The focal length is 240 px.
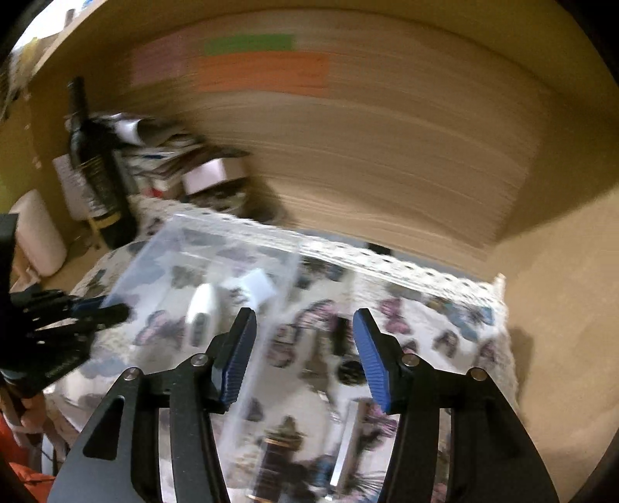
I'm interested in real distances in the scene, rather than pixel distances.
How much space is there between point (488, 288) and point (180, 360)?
1.346 ft

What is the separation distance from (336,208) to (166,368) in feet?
1.064

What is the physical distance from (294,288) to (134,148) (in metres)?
0.334

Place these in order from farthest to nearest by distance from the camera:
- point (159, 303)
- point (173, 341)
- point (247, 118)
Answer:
point (247, 118)
point (159, 303)
point (173, 341)

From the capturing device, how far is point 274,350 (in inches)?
9.12

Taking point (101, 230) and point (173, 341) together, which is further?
point (101, 230)

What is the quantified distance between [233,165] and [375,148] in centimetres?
20.8

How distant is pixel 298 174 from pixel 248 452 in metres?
0.360

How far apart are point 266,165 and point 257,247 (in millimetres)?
134

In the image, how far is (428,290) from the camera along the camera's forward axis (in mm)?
294

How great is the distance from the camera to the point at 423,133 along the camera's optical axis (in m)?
0.251

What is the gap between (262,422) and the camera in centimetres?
17.7

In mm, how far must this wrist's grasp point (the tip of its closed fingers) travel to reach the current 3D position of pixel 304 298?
154

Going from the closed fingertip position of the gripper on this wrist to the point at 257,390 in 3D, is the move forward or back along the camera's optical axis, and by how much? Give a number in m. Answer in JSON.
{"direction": "forward", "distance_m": 0.071}

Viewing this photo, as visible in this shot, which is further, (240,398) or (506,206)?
(506,206)

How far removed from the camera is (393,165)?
296 millimetres

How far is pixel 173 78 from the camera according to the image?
0.274 metres

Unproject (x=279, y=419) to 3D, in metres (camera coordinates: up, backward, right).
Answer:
(-0.150, -0.182, -0.022)

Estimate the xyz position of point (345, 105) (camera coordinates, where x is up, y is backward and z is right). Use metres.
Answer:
(0.196, -0.261, 0.054)

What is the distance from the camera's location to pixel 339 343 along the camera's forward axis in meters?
0.245

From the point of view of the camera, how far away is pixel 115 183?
267 millimetres

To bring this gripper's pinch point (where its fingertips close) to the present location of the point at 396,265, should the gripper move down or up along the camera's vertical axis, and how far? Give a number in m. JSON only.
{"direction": "up", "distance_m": 0.024}

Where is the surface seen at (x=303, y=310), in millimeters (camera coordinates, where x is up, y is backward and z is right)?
(-63, -270, 0)

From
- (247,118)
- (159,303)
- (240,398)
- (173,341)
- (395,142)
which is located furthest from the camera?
(247,118)

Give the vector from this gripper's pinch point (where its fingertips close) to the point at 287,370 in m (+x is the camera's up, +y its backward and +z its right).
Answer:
(-0.077, -0.089, -0.017)

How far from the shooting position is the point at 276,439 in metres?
0.167

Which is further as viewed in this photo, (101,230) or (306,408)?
(101,230)
